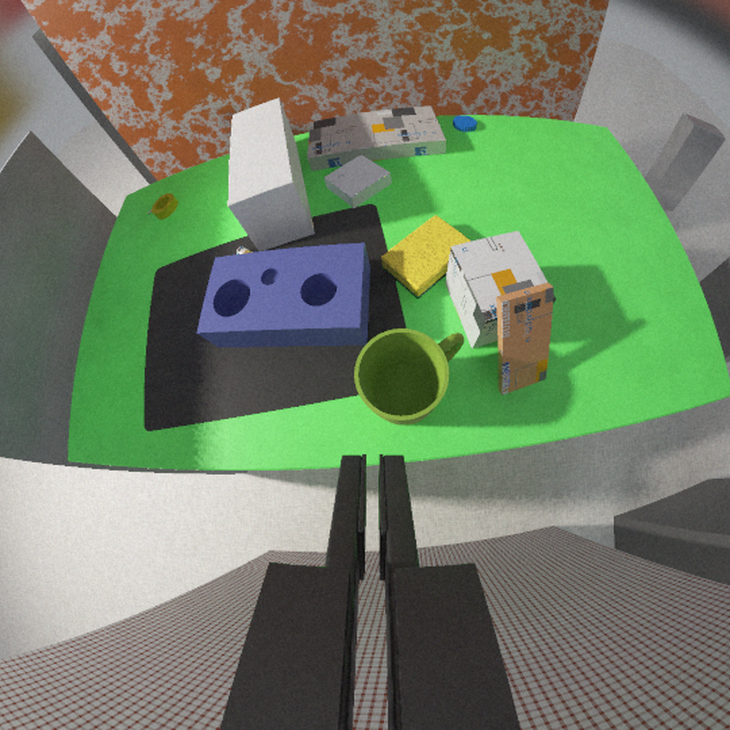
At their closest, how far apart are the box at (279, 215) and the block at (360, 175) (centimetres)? 3.2
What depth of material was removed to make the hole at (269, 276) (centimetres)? 0.9
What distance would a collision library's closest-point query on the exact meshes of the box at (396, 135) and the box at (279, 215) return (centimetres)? 1.6
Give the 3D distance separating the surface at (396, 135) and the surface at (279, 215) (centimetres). 23.8
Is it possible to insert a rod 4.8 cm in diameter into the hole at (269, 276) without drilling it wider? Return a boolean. false
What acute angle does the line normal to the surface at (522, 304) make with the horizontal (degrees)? 35
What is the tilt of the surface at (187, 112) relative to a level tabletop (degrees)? 90
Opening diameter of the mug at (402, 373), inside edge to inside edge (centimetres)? 7.2
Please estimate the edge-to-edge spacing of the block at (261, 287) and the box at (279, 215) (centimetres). 3.8
